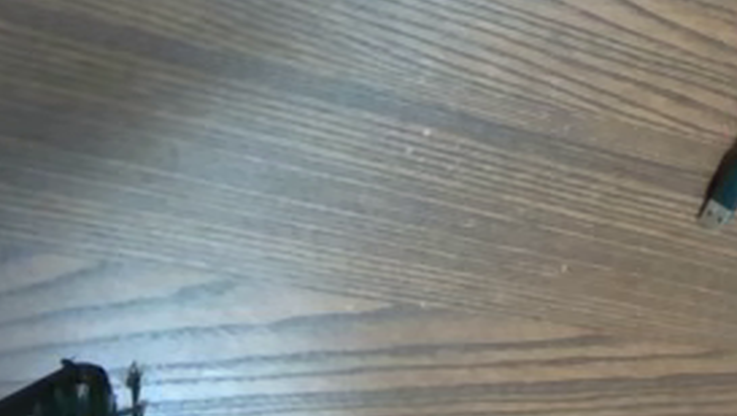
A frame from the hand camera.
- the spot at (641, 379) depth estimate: 44.4 centimetres.
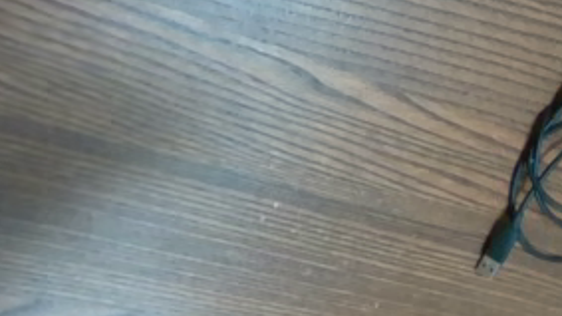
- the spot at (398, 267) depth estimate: 40.6 centimetres.
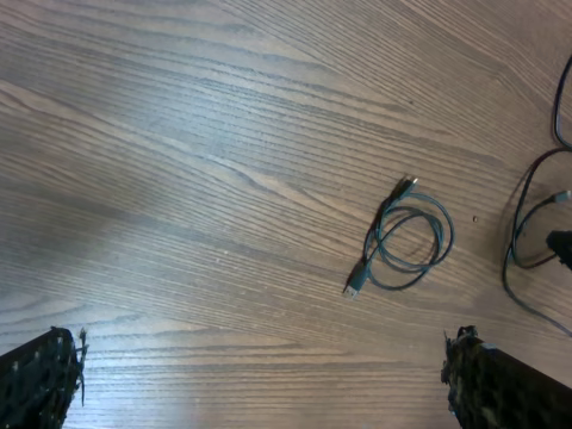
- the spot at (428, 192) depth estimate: 46.2 centimetres.
